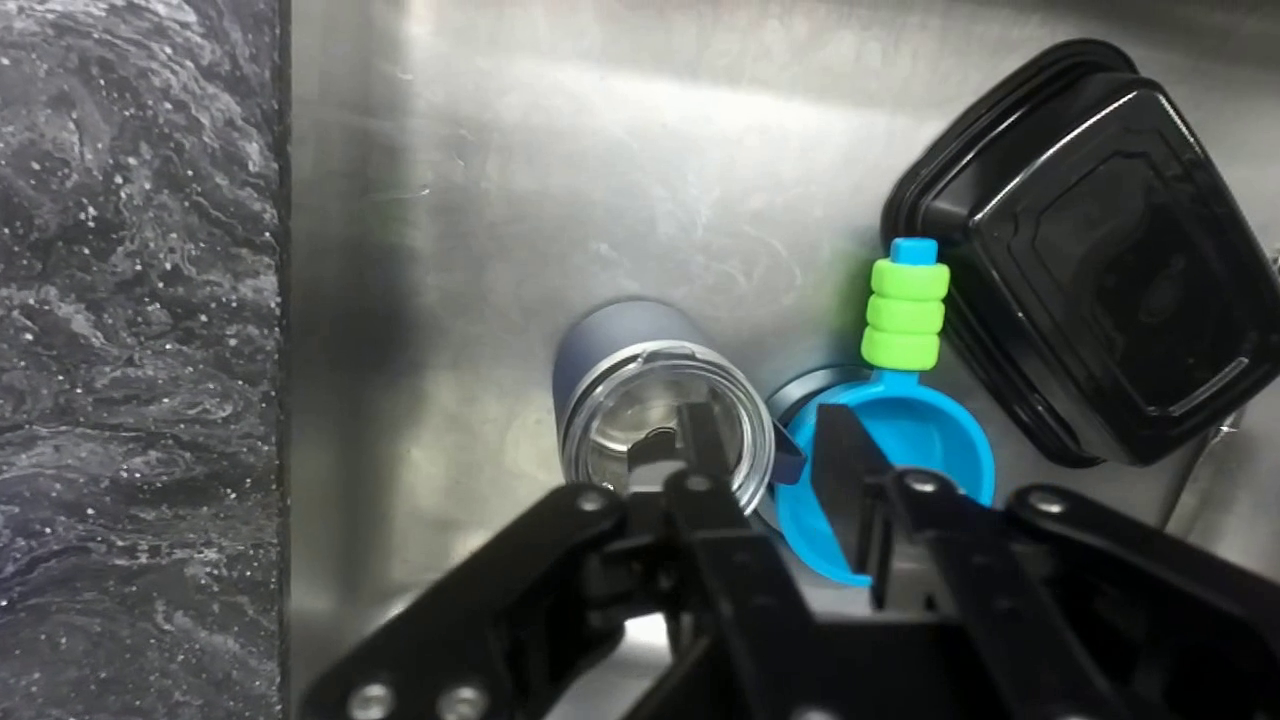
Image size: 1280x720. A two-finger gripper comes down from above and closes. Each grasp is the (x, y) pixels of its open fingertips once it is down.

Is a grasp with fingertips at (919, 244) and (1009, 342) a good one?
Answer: No

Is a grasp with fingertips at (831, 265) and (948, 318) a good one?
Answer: Yes

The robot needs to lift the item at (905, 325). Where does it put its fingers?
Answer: [[829, 287], [945, 321]]

